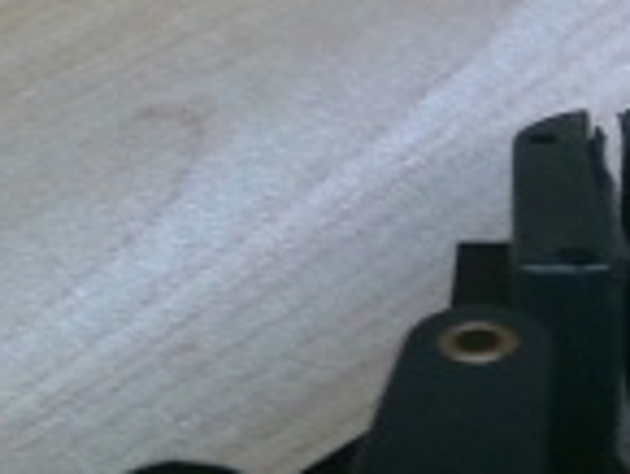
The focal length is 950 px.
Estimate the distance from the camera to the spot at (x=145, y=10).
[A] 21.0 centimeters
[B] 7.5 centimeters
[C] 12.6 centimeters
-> C
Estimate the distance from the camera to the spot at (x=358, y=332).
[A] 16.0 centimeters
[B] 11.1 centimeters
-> B
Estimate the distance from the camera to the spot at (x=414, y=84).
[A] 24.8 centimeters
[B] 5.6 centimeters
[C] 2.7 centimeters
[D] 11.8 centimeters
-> D
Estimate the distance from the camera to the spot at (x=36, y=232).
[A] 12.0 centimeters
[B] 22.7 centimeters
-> A
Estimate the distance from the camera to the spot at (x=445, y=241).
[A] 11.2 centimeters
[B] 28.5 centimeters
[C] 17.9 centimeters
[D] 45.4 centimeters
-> A
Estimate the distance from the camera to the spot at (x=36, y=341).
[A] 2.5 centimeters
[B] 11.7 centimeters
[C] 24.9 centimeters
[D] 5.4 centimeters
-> B
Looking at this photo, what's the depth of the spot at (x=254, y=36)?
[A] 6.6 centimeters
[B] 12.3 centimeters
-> B
